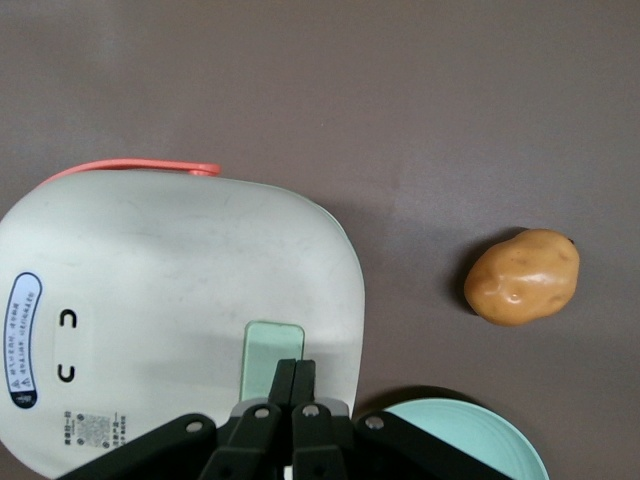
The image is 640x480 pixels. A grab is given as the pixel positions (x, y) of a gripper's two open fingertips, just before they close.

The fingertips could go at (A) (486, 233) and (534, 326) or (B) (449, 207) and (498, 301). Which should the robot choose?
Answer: A

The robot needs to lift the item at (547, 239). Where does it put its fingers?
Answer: [[496, 229], [540, 323]]

